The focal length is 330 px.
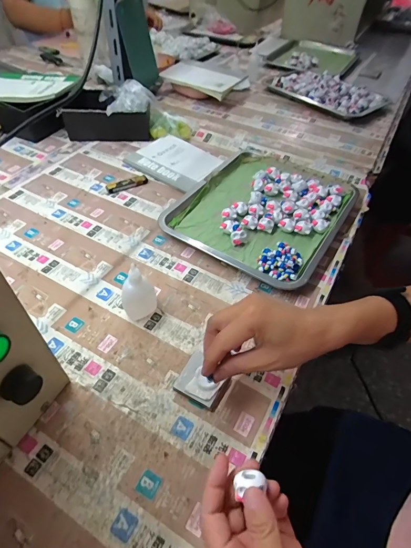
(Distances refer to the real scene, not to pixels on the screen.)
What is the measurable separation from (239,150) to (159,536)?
0.654m

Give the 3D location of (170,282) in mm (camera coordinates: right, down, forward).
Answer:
(-52, 12, 488)

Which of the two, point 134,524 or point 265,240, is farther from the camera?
point 265,240

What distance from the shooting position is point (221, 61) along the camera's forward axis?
0.946 m

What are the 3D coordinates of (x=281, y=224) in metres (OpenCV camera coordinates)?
(0.126, -0.081, 0.549)

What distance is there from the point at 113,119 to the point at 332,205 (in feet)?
1.587

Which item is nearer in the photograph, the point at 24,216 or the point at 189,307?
the point at 189,307

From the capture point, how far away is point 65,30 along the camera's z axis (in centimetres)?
109.6

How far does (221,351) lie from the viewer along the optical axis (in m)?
0.315

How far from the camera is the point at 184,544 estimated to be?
0.287m

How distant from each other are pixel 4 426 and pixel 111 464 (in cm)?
10.7

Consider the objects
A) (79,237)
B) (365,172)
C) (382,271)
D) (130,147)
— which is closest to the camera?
(79,237)

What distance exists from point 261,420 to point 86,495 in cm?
18.7

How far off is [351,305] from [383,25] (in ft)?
3.988

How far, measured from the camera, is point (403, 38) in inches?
39.63

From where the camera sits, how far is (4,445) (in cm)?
31.8

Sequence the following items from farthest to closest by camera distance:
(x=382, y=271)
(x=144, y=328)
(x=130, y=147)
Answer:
(x=382, y=271), (x=130, y=147), (x=144, y=328)

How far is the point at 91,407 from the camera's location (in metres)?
0.364

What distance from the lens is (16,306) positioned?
10.67 inches

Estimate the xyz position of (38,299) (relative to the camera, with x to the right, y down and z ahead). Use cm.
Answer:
(-23.2, 3.5, 45.8)

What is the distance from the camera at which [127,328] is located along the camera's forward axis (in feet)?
1.421

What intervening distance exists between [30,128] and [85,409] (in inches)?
24.64

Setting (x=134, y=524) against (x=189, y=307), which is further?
(x=189, y=307)
